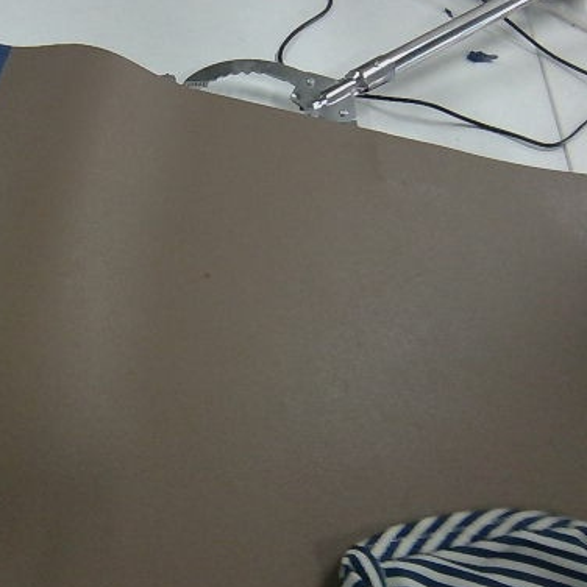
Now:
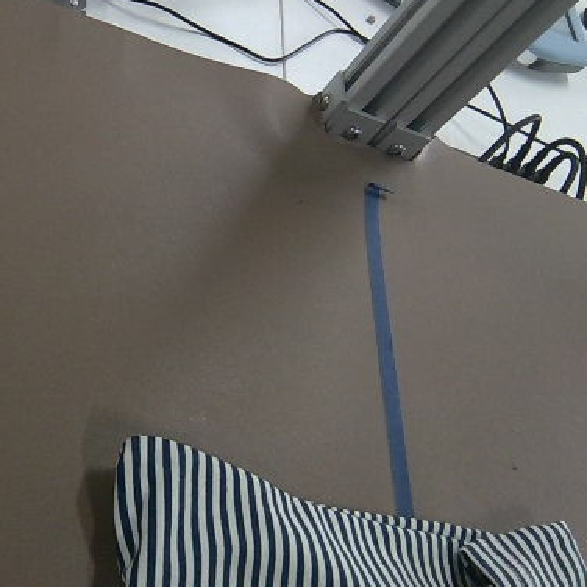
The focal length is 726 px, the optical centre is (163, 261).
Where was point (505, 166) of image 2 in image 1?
out of view
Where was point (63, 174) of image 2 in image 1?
[419, 319]
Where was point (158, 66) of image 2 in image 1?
[485, 183]
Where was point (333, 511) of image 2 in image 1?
out of view
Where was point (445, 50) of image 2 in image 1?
out of view
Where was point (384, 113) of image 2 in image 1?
out of view
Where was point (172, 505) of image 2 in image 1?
out of view
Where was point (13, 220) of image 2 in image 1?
[382, 380]
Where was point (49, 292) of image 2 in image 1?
[439, 464]
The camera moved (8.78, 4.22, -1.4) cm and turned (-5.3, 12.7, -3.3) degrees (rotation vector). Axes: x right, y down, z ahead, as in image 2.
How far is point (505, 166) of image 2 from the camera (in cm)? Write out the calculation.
In image 1: out of view, so can't triangulate
Depth ~ 61.3 cm
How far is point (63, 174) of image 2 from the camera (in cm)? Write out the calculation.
In image 1: (419, 319)
Lens distortion: small
Corrected for the turn = (419, 319) rotated by (5.3, -12.7, 3.3) degrees = (246, 260)
Disparity in x = 246 - 63 = 183 px
Pixels from centre = 246 - 163 = 83 px
Depth = (focal length * move right - pixels from centre * move ahead) / disparity = (726 * 8.78 - 83 * (-1.4)) / 183 = (6374.28 - (-116.2)) / 183 = 6490.48 / 183 = 35.5 cm
